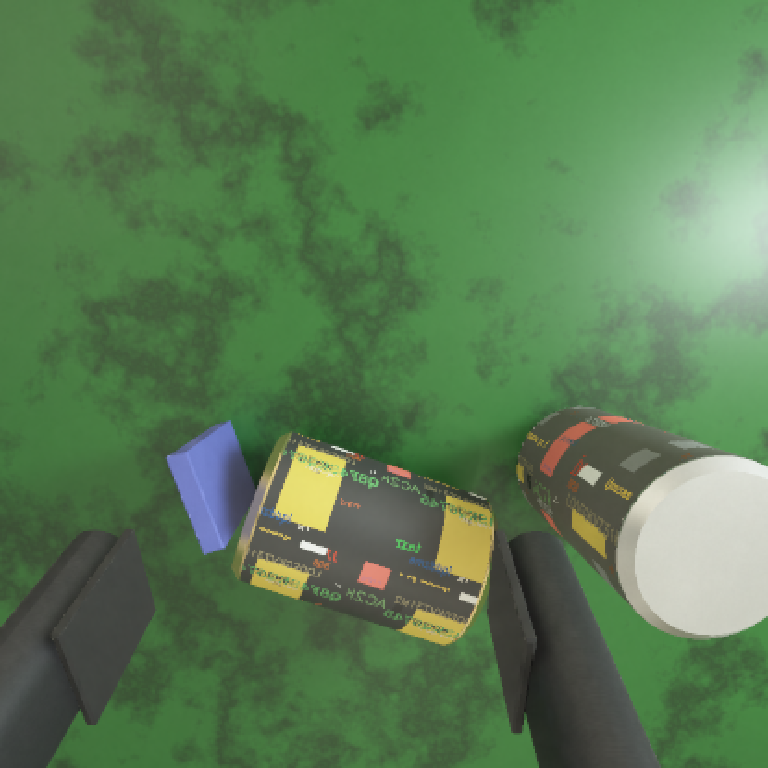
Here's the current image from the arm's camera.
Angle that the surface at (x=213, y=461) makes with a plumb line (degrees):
0
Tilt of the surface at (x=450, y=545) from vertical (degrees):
57
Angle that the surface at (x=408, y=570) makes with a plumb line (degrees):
82
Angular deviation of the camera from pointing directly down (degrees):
6
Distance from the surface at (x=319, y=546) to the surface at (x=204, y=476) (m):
0.06
